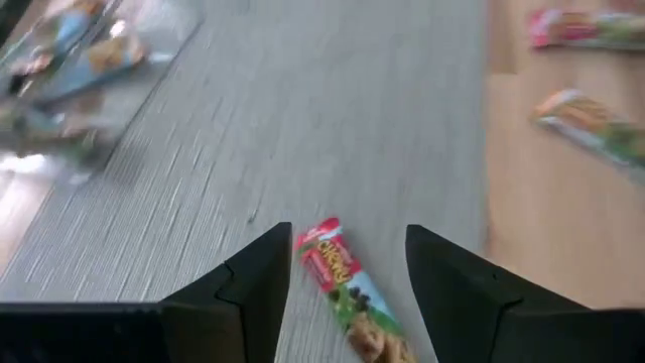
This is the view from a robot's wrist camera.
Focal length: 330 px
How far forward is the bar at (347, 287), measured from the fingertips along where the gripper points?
Around 9.3 centimetres.
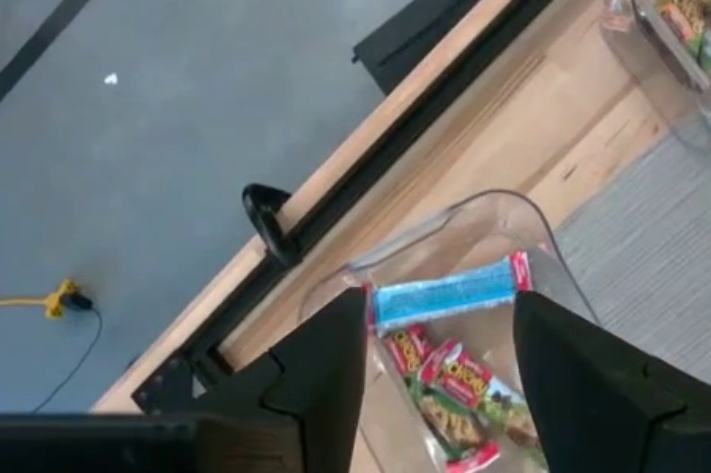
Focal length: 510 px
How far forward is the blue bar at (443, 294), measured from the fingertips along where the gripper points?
Around 25.3 centimetres.
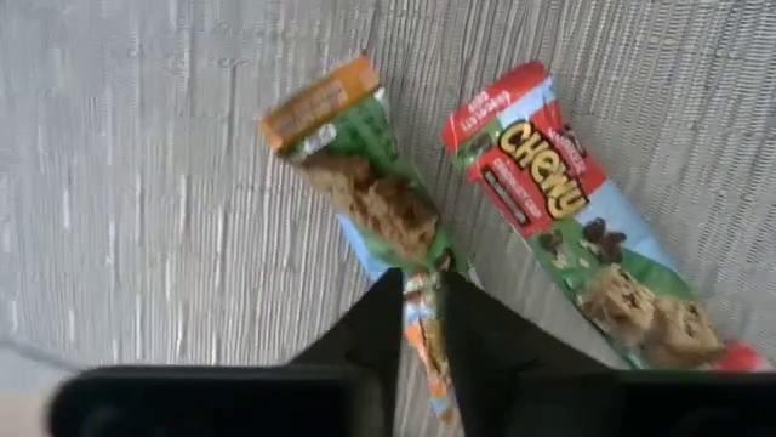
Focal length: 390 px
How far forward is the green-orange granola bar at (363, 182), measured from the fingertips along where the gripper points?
Around 2.2 centimetres.
